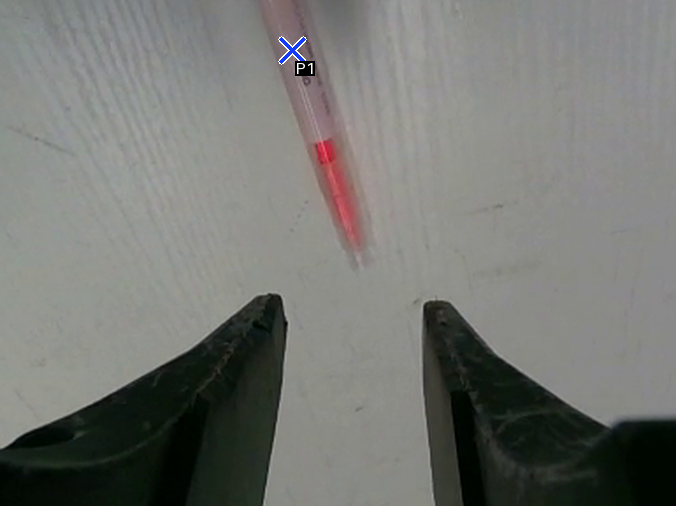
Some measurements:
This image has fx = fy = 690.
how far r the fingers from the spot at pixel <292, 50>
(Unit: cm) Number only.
7.3
